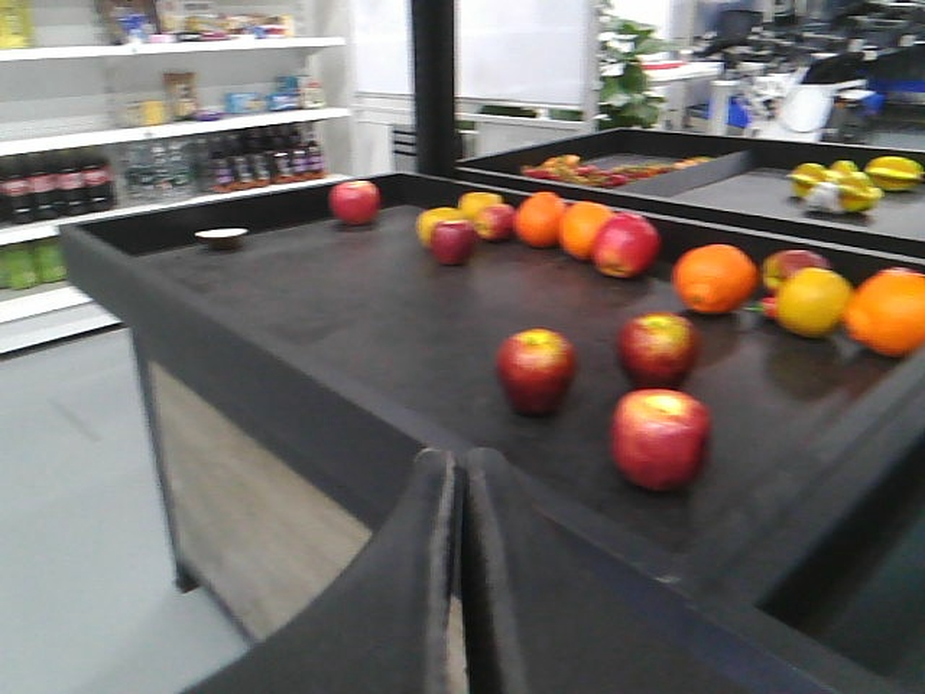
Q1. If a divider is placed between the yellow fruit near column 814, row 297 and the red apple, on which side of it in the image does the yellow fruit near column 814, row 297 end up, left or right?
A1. Right

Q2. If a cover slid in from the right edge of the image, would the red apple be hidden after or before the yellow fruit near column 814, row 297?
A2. After

